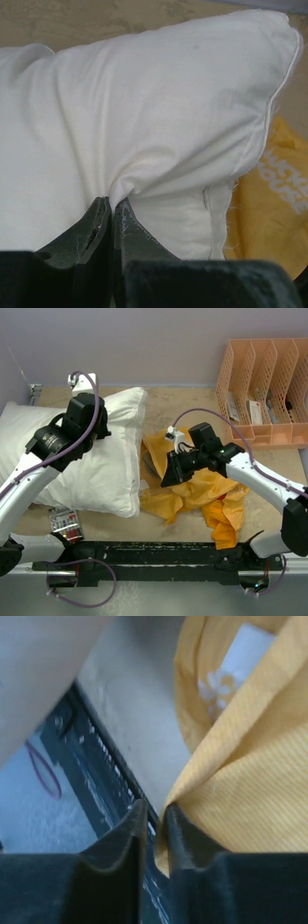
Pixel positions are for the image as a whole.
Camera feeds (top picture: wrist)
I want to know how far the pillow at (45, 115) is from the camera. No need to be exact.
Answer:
The distance between the lens and the pillow at (45, 115) is 18 cm.
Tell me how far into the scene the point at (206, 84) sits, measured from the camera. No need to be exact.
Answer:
The distance between the lens and the point at (206, 84) is 16 cm.
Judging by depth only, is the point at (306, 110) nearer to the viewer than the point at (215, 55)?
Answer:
No.
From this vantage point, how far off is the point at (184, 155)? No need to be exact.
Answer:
The distance between the lens and the point at (184, 155) is 15 cm.
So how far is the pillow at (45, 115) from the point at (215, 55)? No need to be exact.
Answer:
Measured point to point, the pillow at (45, 115) and the point at (215, 55) are 12 cm apart.
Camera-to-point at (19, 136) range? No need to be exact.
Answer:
The point at (19, 136) is at a depth of 18 cm.
